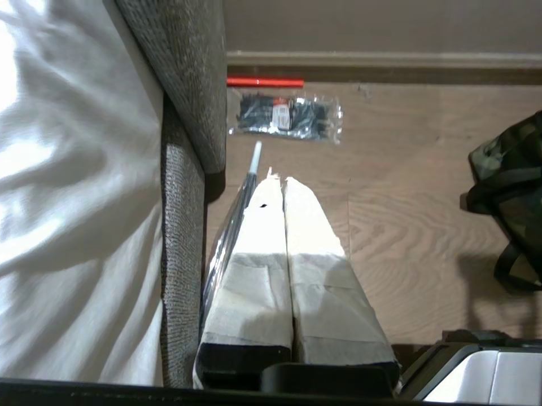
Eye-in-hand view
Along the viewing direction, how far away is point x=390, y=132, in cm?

74.2 cm.

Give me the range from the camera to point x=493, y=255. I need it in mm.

687 mm.

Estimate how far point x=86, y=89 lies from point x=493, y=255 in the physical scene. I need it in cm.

72.0 cm.

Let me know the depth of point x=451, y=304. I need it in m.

0.662 m.

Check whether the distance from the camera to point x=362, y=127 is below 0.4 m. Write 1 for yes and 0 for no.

0

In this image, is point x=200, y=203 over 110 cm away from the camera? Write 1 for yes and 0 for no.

0

